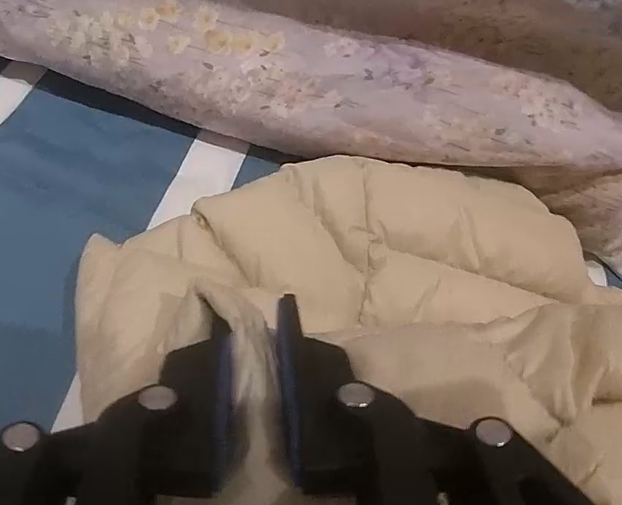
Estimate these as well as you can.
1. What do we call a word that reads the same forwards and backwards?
A word that reads the same in both directions is called a palindrome.
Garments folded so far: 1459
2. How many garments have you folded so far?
1459 garments
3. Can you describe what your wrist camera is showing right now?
My black gripper is closing around a fold of a cream, quilted, padded item. It lies on blue fabric with white stripes, and a pale lilac fabric with a floral pattern is bunched up behind it.
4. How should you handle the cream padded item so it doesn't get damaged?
Grip a fold of the fabric gently and lift it slowly, so the thin outer layer doesn't snag or tear.
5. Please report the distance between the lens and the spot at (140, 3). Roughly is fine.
17 centimeters
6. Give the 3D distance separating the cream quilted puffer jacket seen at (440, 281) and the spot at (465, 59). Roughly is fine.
10 centimeters
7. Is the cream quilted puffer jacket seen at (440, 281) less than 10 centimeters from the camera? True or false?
false
